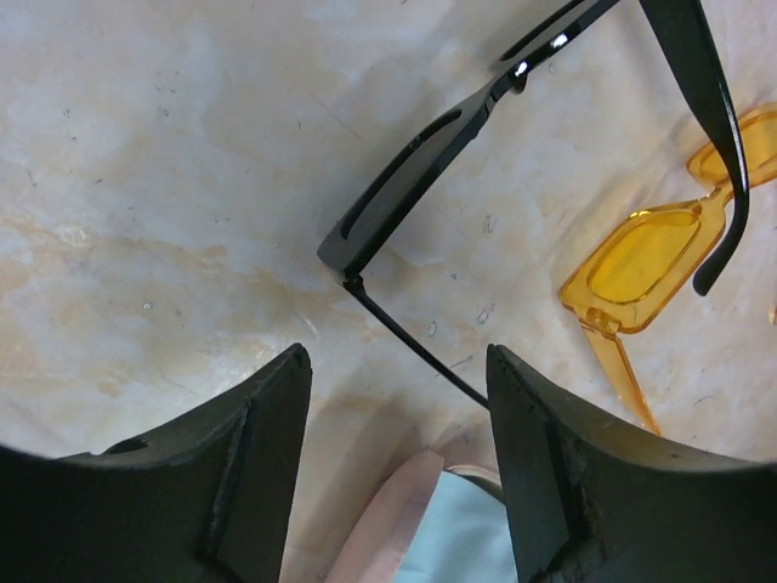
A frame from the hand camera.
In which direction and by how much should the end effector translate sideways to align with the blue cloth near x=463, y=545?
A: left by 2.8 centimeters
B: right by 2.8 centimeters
B

